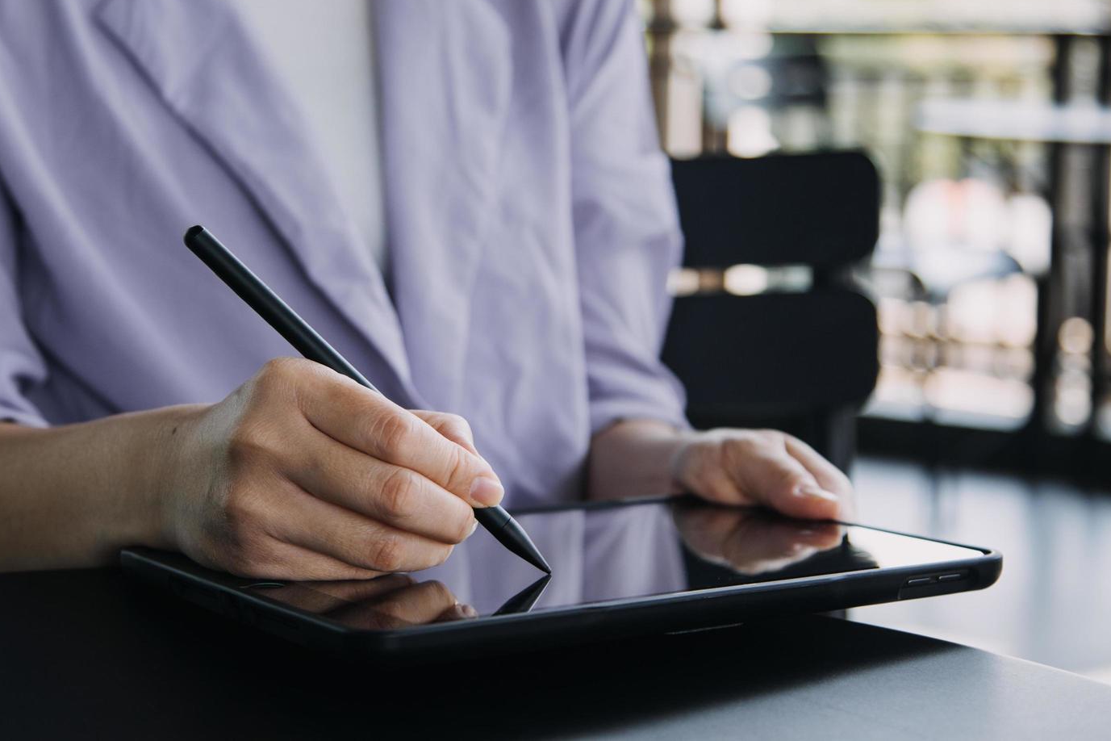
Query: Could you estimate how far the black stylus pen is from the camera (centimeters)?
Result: Roughly 71.2 cm.
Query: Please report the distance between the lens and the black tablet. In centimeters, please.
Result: The black tablet sits about 66.2 cm away.
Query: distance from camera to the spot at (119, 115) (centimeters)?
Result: About 89.6 cm.
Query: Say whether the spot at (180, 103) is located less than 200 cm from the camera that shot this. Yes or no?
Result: Yes.
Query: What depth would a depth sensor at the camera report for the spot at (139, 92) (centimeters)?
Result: Around 91.2 cm.
